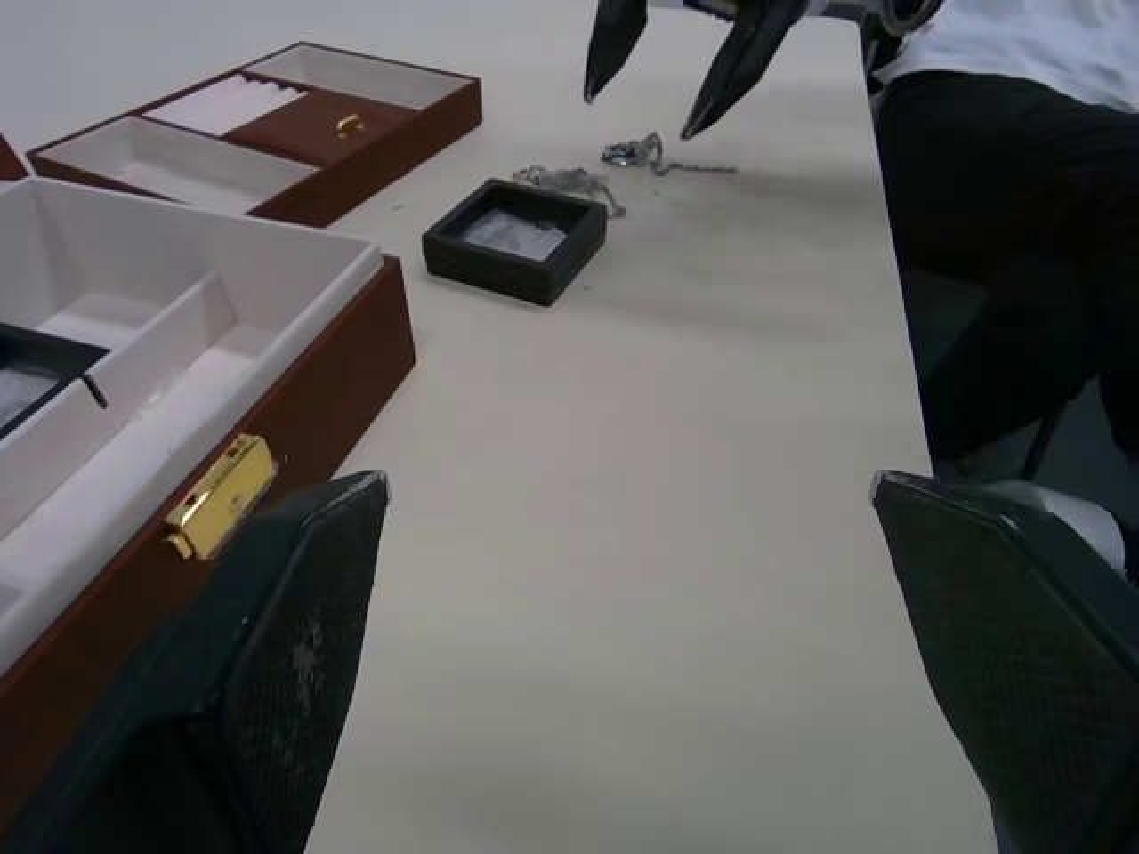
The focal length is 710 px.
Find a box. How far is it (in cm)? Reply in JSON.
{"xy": [536, 280], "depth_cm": 31.6}
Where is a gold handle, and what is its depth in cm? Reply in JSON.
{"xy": [223, 497], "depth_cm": 18.9}
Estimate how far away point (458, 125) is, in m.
0.446
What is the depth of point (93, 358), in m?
0.261
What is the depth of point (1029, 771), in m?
0.069
